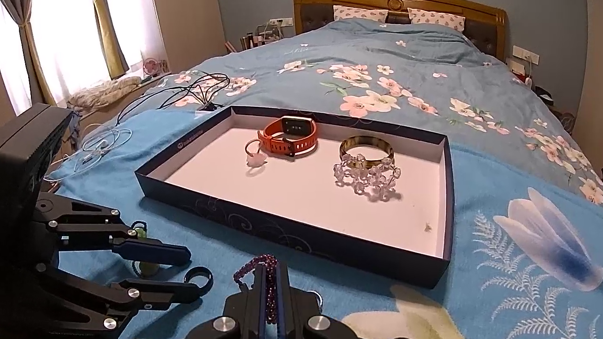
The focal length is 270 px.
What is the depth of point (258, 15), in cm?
224.1
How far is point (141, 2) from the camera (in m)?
1.82
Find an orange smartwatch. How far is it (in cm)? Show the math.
Location: (297, 129)
Opposite edges: (258, 136), (317, 136)
Size in pixels = 317 - 258 = 59 px
Actual size ≈ 6.9 cm
Distance = focal length * actual size / size in pixels = 270 * 6.9 / 59 = 31.6 cm
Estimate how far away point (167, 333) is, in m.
0.16
